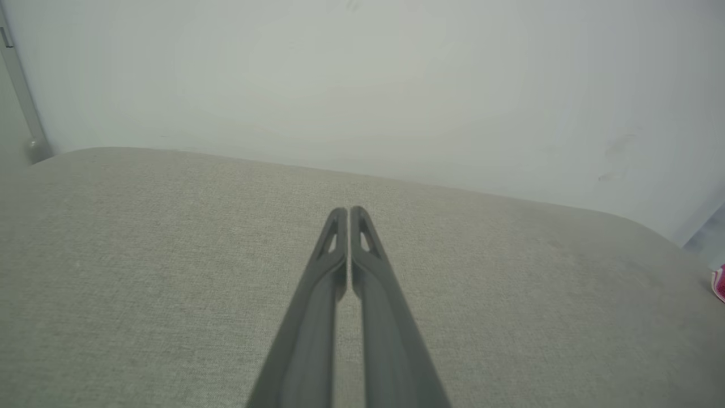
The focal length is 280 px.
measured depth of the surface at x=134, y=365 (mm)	165
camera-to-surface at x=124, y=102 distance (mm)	580
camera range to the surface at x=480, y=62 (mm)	578
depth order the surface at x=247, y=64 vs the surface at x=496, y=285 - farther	surface at x=247, y=64
